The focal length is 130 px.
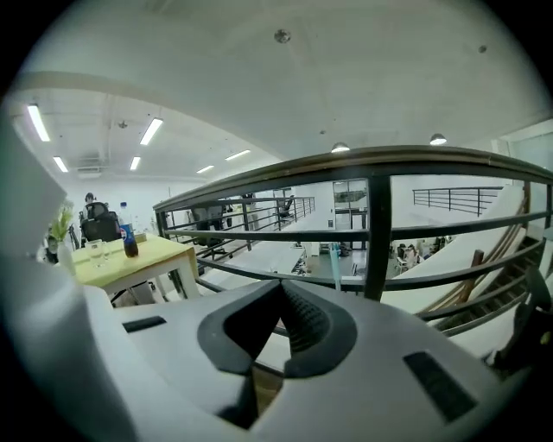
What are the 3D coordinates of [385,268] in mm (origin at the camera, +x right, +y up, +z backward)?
(305, -154, -304)

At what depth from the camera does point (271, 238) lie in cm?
46.2

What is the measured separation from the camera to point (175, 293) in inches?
40.69

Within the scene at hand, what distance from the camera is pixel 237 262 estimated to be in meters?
1.864

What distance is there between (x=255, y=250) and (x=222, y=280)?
0.995 meters

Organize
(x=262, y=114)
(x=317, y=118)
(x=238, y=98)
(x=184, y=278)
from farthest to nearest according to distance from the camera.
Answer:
(x=317, y=118) → (x=262, y=114) → (x=238, y=98) → (x=184, y=278)

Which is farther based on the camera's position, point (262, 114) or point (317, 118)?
point (317, 118)

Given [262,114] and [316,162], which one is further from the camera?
[262,114]

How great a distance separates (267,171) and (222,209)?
1867 mm

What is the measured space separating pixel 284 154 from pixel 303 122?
1083mm

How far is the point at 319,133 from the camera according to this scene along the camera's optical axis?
12.005 feet

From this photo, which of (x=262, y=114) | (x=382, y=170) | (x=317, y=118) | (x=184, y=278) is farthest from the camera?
(x=317, y=118)

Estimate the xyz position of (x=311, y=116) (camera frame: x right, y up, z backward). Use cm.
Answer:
(81.9, 266.8, -299.1)

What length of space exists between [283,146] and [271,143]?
0.632 meters

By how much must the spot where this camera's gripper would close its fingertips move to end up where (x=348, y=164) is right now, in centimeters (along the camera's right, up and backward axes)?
(18.5, 18.8, -20.3)

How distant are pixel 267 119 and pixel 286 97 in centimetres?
71.5

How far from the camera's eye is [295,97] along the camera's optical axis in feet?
7.705

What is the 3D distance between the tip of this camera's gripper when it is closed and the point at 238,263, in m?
1.941

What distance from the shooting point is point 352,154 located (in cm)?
30.1

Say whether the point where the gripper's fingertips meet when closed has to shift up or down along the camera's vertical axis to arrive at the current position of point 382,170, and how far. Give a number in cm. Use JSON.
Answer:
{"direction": "up", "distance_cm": 17.0}

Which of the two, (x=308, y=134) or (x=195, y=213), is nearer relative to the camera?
(x=195, y=213)

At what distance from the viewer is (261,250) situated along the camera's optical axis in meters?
2.421

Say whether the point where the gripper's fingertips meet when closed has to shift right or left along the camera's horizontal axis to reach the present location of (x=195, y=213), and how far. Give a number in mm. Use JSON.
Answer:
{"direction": "left", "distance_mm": 1232}

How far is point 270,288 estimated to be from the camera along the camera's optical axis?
9.3 centimetres

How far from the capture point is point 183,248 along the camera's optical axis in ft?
1.558

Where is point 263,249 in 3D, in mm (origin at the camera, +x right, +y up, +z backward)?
(-355, -664, -2501)

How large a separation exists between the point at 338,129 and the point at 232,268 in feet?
15.221
